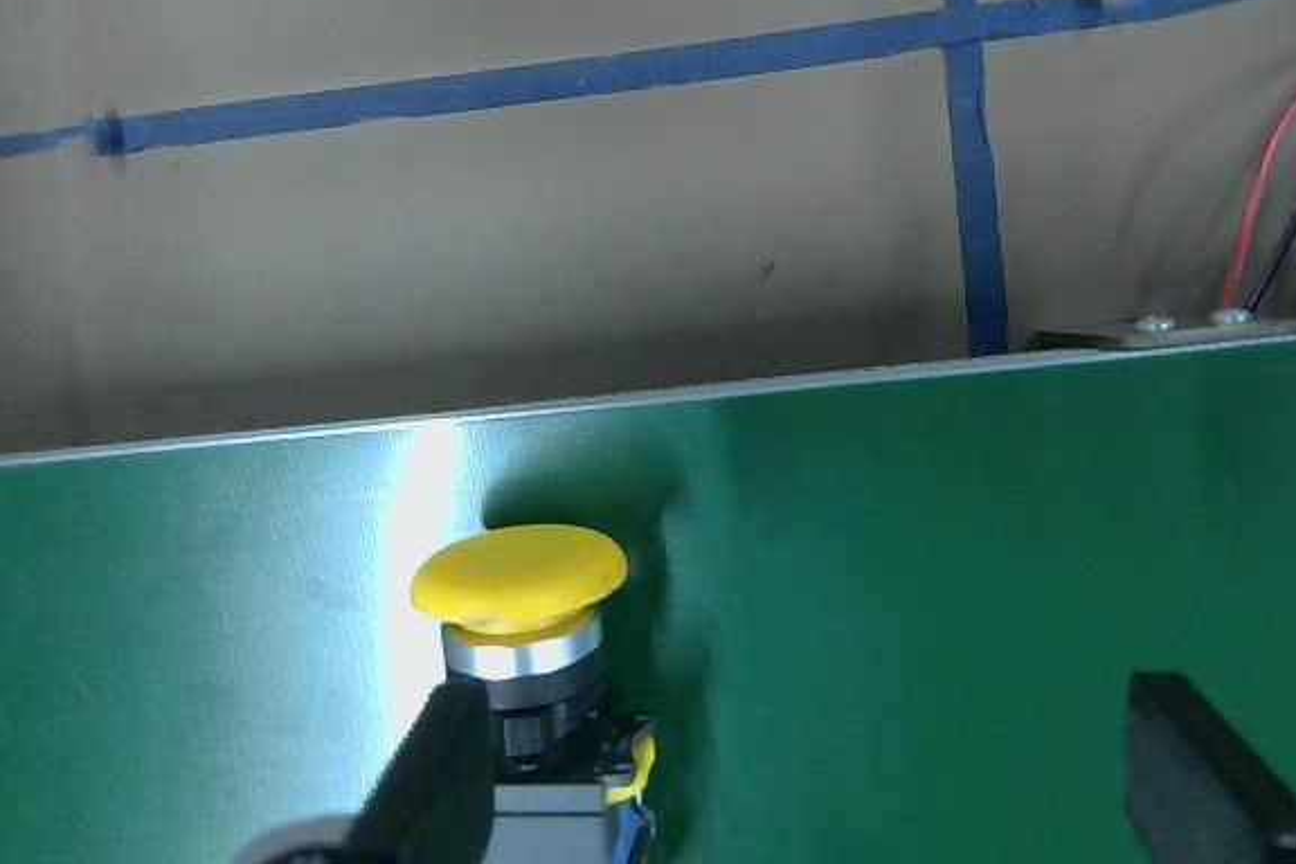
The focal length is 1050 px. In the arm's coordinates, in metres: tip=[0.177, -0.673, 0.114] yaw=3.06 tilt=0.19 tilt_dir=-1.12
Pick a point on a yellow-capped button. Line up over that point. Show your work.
Yellow-capped button: at (511, 581)
Going straight down, the gripper lands at: (809, 624)
Error right in the image ≈ -0.054 m
Error up in the image ≈ 0.013 m
Image right, in the arm's axes = (cos(yaw), sin(yaw)) = (cos(3.06), sin(3.06)) = (-0.997, 0.082)
Image up, in the arm's axes = (-sin(yaw), cos(yaw)) = (-0.082, -0.997)
Move = error right · image right + error up · image up = -0.054 · (-0.997, 0.082) + 0.013 · (-0.082, -0.997) = (0.053, -0.017) m
New position = tip + move = (0.177, -0.673) + (0.053, -0.017) = (0.230, -0.690) m
Length of the move = √(0.053² + (-0.017)²) = 0.056 m
Already lined up (within 0.02 m)? 0.056 ≥ 0.02, so no
